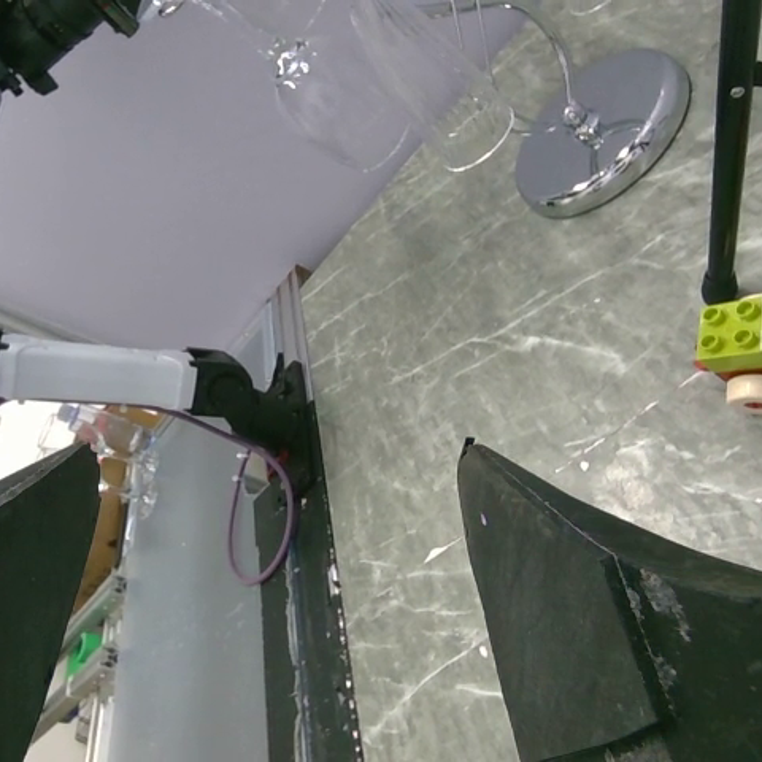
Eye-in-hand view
The colourful toy brick car located at (745, 334) is how far from the camera? 313 mm
What's the left-right separation from the fingertips to the colourful toy brick car located at (745, 334)? 229 mm to the right
